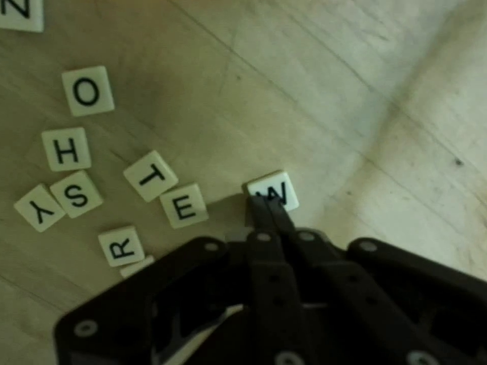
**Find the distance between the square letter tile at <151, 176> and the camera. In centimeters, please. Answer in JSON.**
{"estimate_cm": 17.1}

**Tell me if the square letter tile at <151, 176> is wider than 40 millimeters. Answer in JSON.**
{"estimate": false}

